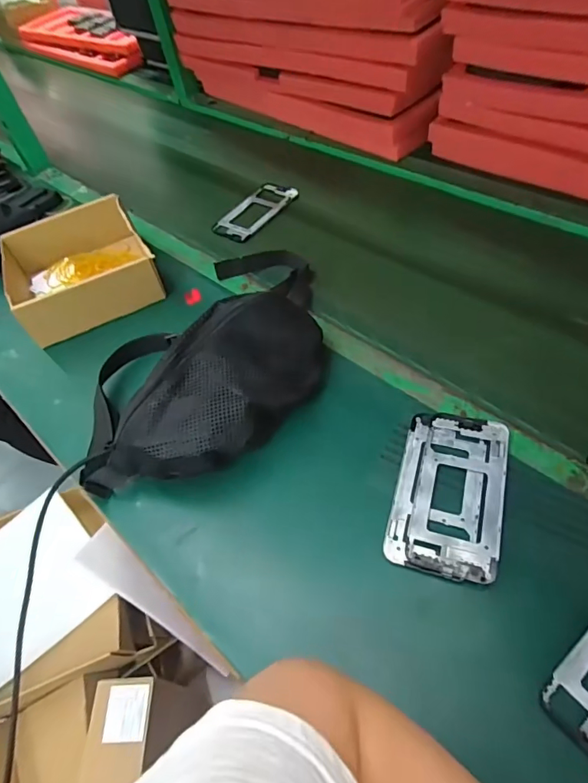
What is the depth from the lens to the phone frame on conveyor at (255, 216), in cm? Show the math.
Edges: (224, 237), (286, 187)
Physical span across the view ~ 13.7 cm
Apparent span = sqrt((286 - 224)**2 + (237 - 187)**2) = 80 px
Focal length ~ 460 px
Distance = focal length * physical span / apparent span = 460 * 13.7 / 80 = 78.8 cm
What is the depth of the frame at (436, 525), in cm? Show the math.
Edges: (462, 416), (435, 576)
Physical span across the view ~ 15.1 cm
Apparent span = sqrt((462 - 435)**2 + (576 - 416)**2) = 162 px
Distance = focal length * physical span / apparent span = 460 * 15.1 / 162 = 42.9 cm
